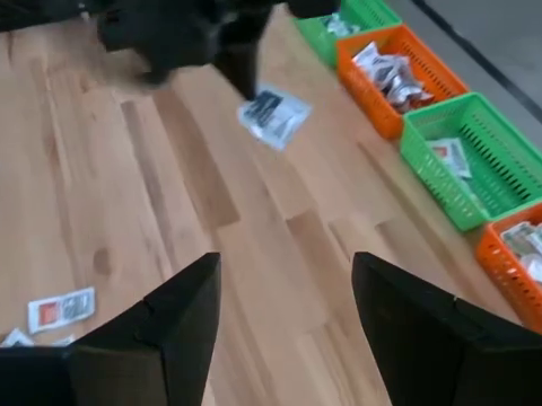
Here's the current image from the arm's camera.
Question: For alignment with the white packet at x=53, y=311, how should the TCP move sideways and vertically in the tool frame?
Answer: 0.208 meters to the left / 0.166 meters down

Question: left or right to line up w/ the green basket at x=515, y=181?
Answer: right

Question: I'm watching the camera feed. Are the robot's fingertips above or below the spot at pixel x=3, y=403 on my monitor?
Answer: above

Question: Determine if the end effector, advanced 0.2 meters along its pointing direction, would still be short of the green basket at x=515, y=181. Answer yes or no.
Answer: yes

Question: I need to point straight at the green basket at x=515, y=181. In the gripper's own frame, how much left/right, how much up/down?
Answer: 0.288 meters to the right / 0.069 meters down

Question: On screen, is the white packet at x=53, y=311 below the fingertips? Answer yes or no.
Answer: yes

